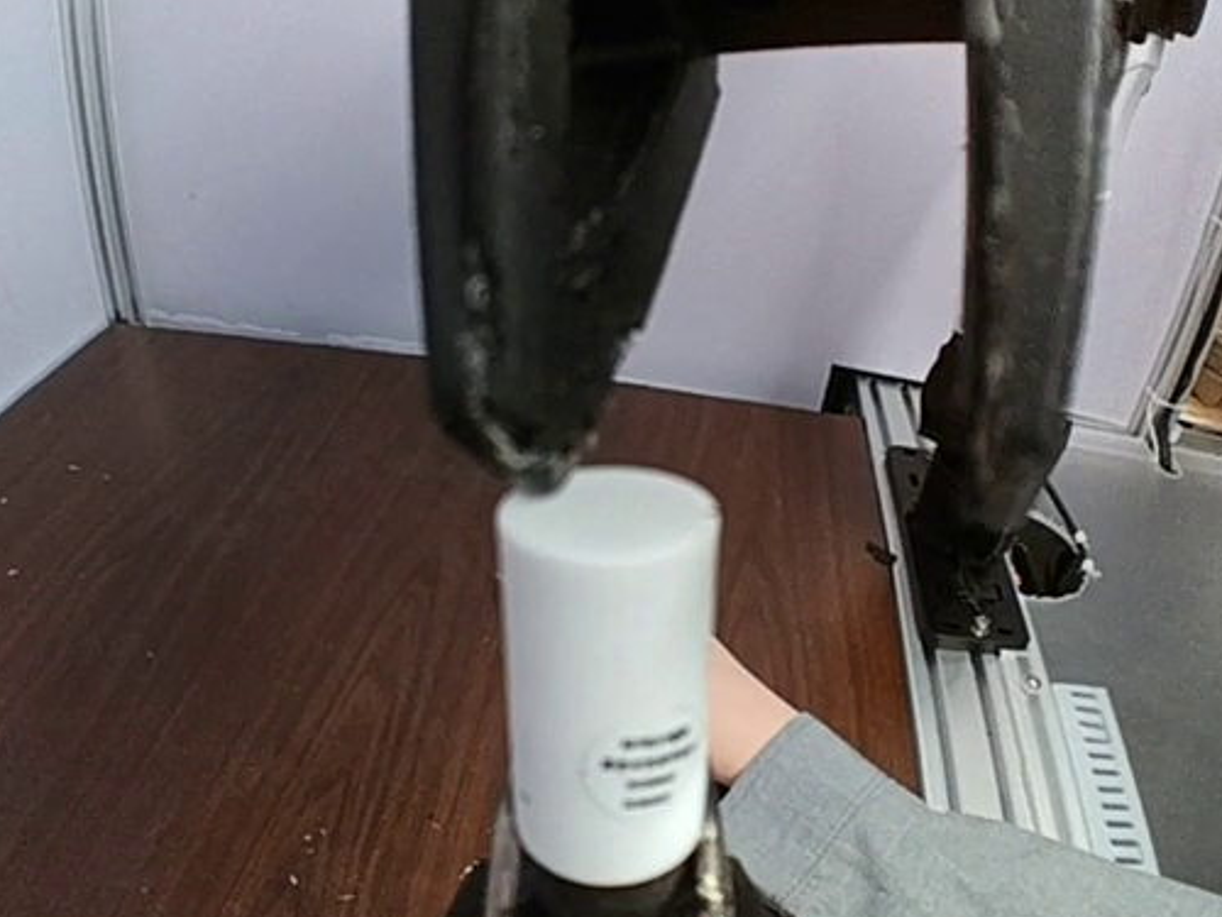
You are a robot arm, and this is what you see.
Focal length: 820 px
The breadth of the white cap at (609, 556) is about 14 millimeters.
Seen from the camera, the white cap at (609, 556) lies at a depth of 51 millimeters.
